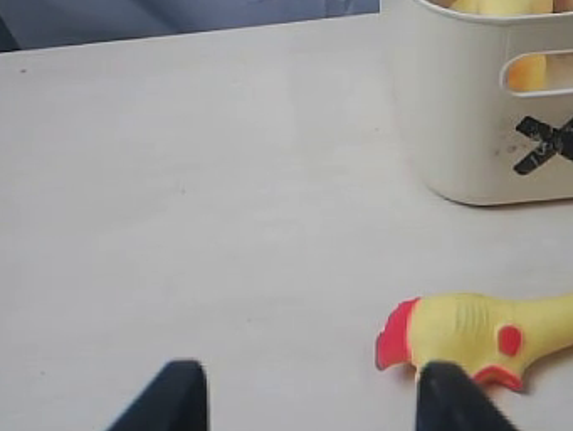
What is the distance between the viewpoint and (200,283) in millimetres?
505

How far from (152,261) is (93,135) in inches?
5.86

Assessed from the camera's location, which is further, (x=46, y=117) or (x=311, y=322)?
(x=46, y=117)

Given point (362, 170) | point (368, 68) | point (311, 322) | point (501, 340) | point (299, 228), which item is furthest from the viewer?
point (368, 68)

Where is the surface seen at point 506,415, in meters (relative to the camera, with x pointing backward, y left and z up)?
(-0.422, -0.112, -0.101)

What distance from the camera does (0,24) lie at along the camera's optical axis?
1057mm

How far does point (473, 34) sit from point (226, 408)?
0.774 ft

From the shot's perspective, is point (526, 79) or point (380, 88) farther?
point (380, 88)

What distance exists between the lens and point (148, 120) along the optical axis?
24.93 inches

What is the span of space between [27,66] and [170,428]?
0.659 metres

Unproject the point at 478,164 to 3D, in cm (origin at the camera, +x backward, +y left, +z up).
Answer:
(-50.1, -11.7, 3.1)

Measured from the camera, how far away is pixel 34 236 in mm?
547

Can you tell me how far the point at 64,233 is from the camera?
547mm

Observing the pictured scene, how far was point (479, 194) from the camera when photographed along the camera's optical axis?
1.705ft

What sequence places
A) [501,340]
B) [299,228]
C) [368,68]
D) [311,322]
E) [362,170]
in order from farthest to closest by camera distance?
[368,68]
[362,170]
[299,228]
[311,322]
[501,340]

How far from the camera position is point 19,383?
1.516ft

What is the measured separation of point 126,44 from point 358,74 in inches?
8.22

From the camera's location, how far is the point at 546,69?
25.11 inches

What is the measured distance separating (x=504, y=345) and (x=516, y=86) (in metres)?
0.212

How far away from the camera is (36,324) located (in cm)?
49.2

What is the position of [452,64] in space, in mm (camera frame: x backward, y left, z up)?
(-456, -92, 84)

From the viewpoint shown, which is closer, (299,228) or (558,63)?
(299,228)

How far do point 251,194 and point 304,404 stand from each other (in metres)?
0.172
